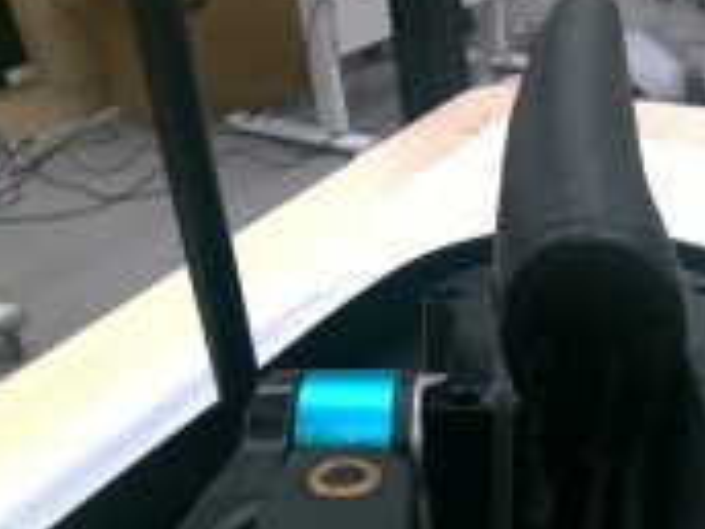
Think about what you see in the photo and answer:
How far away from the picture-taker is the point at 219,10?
8.043ft

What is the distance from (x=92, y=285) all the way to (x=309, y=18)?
0.792 metres

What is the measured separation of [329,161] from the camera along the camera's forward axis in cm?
220.6

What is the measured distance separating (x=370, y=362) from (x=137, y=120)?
241.7 cm

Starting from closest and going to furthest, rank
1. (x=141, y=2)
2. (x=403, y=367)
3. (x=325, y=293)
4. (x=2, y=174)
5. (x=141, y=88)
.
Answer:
(x=141, y=2)
(x=403, y=367)
(x=325, y=293)
(x=2, y=174)
(x=141, y=88)

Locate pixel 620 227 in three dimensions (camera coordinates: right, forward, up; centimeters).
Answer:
(2.7, 8.7, 0.4)

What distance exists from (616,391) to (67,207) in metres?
2.206

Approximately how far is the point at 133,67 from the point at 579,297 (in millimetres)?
2536

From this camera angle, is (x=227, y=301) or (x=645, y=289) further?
(x=227, y=301)

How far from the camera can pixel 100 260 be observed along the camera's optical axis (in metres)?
1.916

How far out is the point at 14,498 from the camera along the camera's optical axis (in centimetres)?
30.6

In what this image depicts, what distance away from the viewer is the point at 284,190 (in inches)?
82.26

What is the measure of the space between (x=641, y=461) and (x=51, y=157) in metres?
2.546

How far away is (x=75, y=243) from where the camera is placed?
2.000m

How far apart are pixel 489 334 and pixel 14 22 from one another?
8.890 feet

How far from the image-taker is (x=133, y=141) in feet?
8.268

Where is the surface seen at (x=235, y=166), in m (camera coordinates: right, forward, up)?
(-0.271, 2.266, 0.234)

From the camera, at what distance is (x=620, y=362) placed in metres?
0.087

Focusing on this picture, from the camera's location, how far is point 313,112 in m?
2.469

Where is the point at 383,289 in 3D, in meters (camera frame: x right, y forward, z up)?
(0.012, 0.306, -0.009)

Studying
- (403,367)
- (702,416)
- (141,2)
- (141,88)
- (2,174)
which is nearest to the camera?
(702,416)

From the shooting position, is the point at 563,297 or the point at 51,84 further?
the point at 51,84
